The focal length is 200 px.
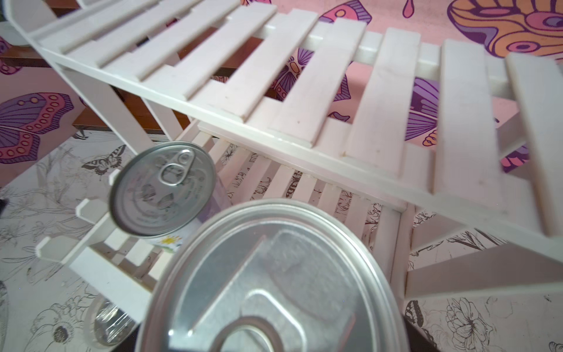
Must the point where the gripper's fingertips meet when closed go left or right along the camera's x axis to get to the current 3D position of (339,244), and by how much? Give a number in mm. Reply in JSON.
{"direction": "right", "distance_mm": 20}

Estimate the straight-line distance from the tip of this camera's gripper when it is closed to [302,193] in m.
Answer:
0.140

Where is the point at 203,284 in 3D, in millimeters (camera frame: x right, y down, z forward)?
(-23, 33, 62)

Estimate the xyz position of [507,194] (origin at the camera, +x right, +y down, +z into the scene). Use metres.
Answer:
(0.077, 0.007, 0.066)

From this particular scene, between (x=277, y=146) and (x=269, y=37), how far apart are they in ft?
0.229

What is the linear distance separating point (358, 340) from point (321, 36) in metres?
0.137

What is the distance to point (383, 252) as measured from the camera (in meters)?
0.194

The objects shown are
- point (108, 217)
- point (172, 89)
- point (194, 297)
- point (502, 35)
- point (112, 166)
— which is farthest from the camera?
point (112, 166)

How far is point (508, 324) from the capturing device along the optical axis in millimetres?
269

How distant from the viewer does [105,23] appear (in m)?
0.128

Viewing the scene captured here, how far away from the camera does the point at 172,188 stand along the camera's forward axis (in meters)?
0.144

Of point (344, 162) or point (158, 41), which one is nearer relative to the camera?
point (344, 162)

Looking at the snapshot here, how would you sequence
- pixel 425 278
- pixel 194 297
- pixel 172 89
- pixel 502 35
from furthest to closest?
pixel 502 35, pixel 425 278, pixel 172 89, pixel 194 297

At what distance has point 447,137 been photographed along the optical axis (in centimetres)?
7.6

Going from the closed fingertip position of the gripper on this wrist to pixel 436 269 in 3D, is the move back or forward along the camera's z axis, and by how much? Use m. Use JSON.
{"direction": "forward", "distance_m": 0.045}

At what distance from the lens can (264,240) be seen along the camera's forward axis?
0.221 ft

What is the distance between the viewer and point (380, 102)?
0.086m

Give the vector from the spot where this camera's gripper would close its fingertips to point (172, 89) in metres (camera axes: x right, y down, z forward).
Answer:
(-0.051, -0.088, 0.000)

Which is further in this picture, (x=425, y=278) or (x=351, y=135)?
(x=425, y=278)

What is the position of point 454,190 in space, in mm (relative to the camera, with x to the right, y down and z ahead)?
(58, 5, 64)

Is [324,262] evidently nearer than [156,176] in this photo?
Yes

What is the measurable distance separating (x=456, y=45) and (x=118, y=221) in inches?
8.94

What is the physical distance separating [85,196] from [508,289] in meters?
0.560

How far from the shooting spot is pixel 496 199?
0.062 meters

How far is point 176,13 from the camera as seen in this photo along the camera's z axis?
137 mm

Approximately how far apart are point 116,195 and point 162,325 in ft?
0.387
